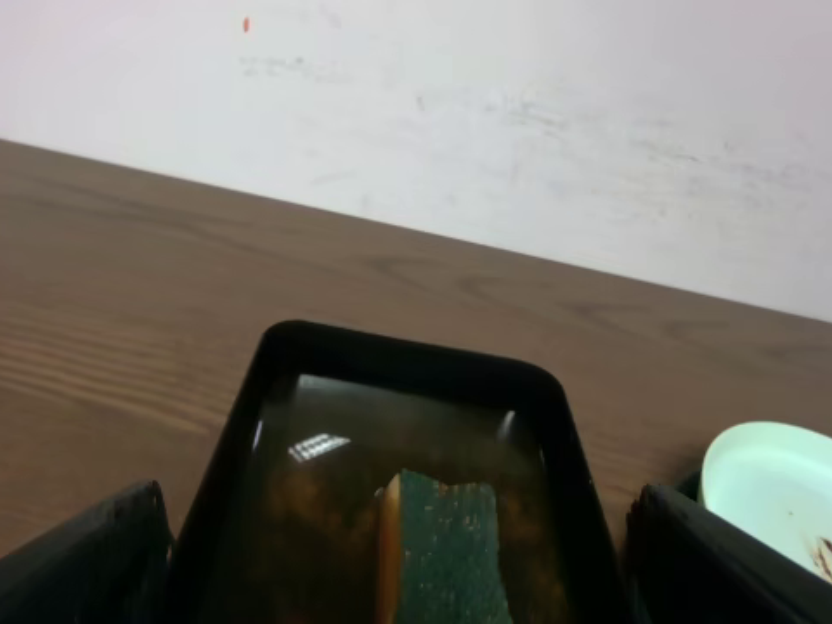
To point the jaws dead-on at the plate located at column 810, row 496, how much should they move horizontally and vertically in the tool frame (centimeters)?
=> It's 25.5 centimeters to the right and 18.2 centimeters down in the gripper's frame.
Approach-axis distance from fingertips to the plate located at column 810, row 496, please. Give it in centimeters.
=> 19.1 centimeters in the pointing direction.
